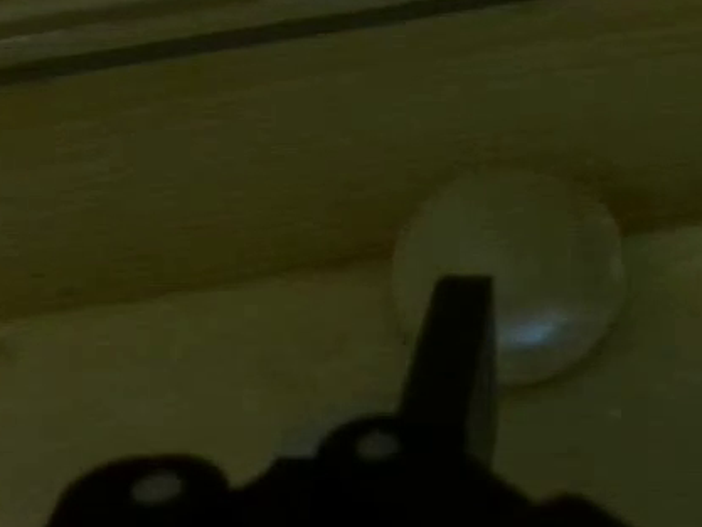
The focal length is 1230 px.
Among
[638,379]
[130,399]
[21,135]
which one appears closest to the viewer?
[638,379]

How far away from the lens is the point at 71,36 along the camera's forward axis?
0.954 ft

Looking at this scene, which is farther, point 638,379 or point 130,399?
point 130,399

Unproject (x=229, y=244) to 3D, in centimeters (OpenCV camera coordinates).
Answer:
(-2.4, -0.4, 26.4)

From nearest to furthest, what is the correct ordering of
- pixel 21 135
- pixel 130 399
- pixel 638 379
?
1. pixel 638 379
2. pixel 130 399
3. pixel 21 135

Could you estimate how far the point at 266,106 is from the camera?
10.87 inches

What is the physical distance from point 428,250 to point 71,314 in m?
0.075

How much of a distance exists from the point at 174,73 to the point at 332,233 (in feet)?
0.183

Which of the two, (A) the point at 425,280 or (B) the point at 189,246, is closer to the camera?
(A) the point at 425,280

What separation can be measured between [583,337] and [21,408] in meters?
0.109

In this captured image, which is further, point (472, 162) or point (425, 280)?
point (472, 162)

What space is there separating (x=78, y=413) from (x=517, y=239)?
0.090 m

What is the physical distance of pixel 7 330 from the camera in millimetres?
265

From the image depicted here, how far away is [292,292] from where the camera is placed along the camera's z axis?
25.6 centimetres

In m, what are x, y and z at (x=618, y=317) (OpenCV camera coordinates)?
(0.052, 0.011, 0.239)

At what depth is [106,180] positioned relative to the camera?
276 mm

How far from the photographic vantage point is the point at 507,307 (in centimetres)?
22.8

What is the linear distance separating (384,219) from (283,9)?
0.194 feet

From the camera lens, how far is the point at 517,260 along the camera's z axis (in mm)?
231

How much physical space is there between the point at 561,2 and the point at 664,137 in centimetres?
4.2

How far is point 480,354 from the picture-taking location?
137 millimetres

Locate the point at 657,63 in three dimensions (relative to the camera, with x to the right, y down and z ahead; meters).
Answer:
(0.066, -0.044, 0.262)

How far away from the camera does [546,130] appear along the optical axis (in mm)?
260
